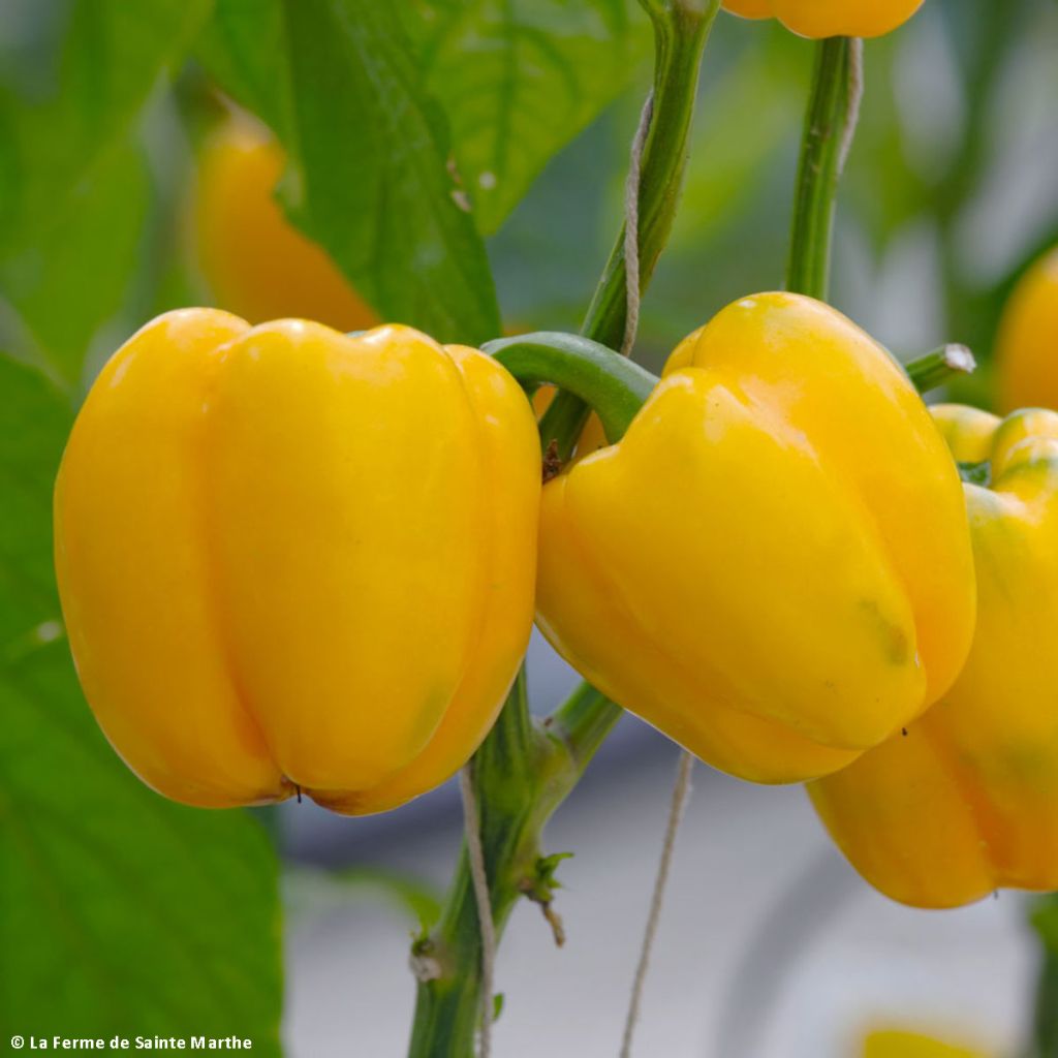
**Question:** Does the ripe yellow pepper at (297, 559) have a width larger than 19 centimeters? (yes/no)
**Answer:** no

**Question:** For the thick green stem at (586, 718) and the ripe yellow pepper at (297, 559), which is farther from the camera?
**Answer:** the thick green stem

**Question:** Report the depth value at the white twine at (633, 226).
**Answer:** 41.4 centimeters

